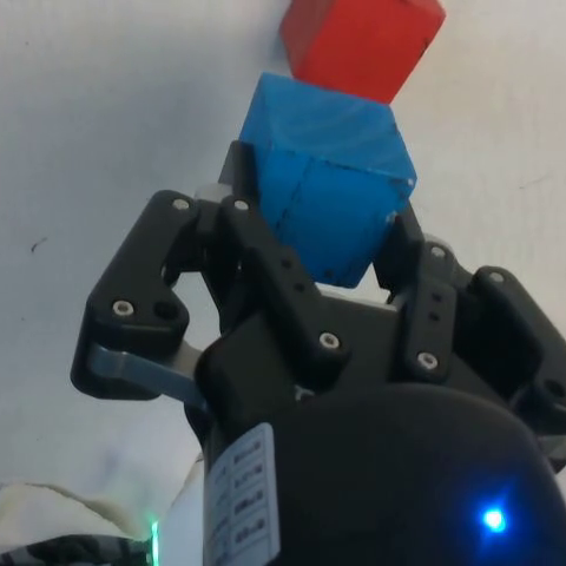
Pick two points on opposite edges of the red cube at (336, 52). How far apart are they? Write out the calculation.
Real size ≈ 6.0 cm
Opposite edges: (285, 52), (423, 52)
Apparent size = 423 − 285 = 138 px
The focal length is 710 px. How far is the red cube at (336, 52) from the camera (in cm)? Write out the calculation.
Depth = focal length × real size ÷ apparent size = 710 × 6.0 ÷ 138 = 30.9 cm
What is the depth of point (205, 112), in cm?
37.9
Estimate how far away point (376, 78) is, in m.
0.315
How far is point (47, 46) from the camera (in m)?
0.349
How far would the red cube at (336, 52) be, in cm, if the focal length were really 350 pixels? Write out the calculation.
Depth = focal length × real size ÷ apparent size = 350 × 6.0 ÷ 138 = 15.2 cm
